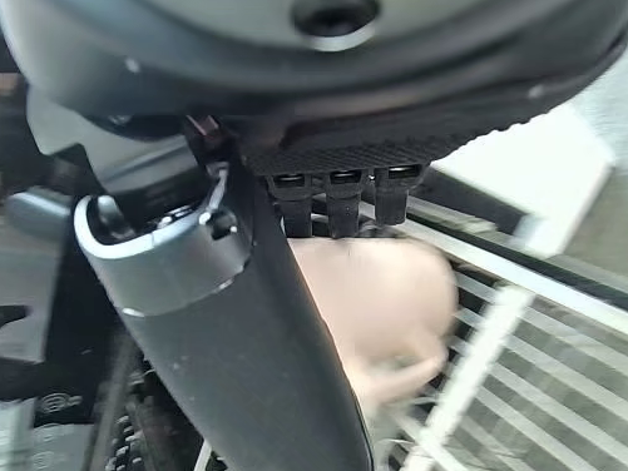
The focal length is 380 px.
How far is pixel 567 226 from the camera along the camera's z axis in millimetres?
542

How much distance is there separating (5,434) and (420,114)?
11.30 inches

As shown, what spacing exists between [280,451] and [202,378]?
21mm

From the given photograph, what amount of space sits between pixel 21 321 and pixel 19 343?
0.048 ft

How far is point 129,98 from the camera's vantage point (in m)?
0.048

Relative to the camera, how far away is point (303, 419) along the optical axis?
0.063 metres

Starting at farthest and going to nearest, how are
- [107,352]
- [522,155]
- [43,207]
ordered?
[522,155], [107,352], [43,207]

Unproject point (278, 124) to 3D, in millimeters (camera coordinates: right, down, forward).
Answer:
(-5, -15, 54)

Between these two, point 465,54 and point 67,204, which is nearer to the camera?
point 465,54

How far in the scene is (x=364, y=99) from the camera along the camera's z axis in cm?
4.9

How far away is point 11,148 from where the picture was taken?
6.58 inches

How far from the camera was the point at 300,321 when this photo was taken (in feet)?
0.196

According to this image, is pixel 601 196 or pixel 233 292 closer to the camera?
pixel 233 292

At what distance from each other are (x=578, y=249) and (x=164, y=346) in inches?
26.09

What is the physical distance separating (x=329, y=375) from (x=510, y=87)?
5.1 centimetres

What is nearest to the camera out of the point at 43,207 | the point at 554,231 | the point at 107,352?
the point at 43,207

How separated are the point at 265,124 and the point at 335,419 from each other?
2.03 inches

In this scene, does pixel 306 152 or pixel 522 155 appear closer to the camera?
pixel 306 152

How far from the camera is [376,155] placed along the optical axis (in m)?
0.067

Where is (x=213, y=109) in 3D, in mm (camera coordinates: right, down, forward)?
(-13, -16, 50)

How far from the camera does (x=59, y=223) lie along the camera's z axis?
19.0cm

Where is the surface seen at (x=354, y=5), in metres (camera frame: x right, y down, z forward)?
(0.004, -0.024, 0.042)

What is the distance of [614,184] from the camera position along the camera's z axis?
1.828ft
